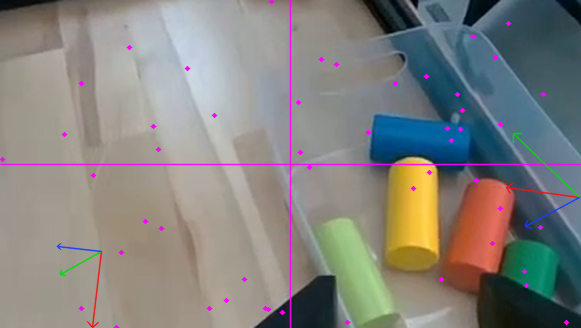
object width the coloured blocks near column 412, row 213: 3 cm
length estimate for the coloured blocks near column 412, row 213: 7 cm
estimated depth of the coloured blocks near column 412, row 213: 28 cm
